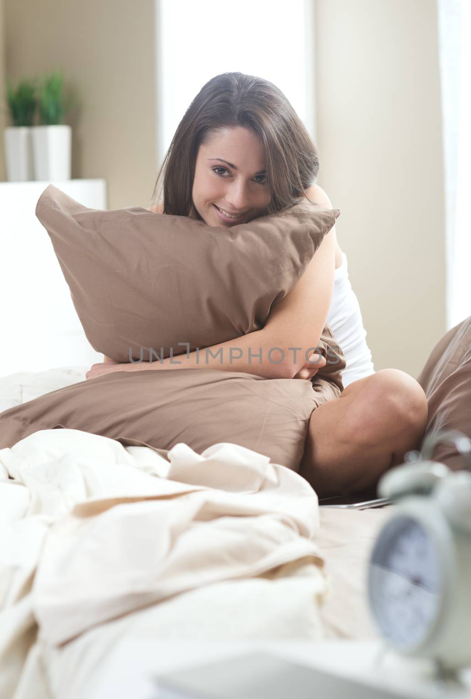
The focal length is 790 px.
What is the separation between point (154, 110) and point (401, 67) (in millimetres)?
1143

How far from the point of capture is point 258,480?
1031 mm

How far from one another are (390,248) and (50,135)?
163cm

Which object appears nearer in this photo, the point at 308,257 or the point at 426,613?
the point at 426,613

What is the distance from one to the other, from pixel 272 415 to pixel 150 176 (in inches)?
95.7

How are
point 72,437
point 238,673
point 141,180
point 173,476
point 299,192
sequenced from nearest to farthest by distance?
point 238,673, point 173,476, point 72,437, point 299,192, point 141,180

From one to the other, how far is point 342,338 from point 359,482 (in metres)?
0.53

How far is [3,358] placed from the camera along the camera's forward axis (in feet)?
10.7

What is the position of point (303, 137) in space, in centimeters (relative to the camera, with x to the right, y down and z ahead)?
(14, -44, 163)

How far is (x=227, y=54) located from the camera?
11.1ft

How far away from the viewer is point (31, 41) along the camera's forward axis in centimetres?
390

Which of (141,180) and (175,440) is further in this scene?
(141,180)

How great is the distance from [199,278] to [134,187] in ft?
7.63

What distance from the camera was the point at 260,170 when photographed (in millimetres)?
1598

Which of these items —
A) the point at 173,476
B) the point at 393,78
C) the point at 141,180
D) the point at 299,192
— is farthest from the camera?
the point at 141,180

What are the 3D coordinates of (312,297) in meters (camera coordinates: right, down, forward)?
(0.15, -0.10, 1.50)

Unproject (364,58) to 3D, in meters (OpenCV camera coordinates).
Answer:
(0.49, -1.10, 3.01)

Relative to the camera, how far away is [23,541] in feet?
2.58

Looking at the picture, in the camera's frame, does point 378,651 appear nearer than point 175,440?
Yes

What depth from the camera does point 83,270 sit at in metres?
1.50

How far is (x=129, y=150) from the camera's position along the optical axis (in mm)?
3622

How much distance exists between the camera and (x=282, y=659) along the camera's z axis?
1.56ft

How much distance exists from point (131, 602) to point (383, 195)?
99.3 inches
